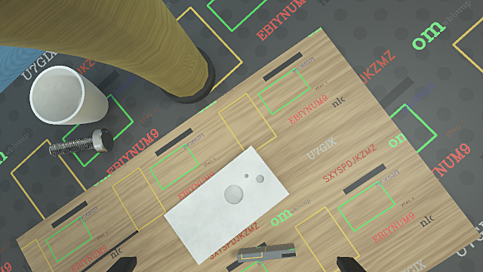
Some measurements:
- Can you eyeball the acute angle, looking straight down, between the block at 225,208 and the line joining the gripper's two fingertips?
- Approximately 38 degrees
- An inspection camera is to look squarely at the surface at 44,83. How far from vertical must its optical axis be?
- Approximately 84 degrees
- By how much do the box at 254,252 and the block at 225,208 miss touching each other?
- Approximately 2.0 centimetres
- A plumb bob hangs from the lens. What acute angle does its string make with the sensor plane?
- Approximately 81 degrees
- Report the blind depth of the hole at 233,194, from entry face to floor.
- Approximately 0.6 centimetres
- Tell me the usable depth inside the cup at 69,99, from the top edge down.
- Approximately 7.8 centimetres
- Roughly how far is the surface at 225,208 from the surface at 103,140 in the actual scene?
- Approximately 21.2 centimetres
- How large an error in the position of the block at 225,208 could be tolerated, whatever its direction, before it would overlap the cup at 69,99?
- Approximately 18.2 centimetres
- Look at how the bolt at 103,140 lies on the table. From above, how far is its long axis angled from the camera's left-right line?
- Approximately 10 degrees
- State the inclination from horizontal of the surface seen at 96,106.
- Approximately 80 degrees
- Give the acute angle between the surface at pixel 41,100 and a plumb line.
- Approximately 7 degrees
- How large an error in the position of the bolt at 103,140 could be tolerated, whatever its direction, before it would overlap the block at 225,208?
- Approximately 13.3 centimetres
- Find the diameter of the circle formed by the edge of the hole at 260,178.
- Approximately 1.2 centimetres
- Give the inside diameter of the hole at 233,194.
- Approximately 2.8 centimetres
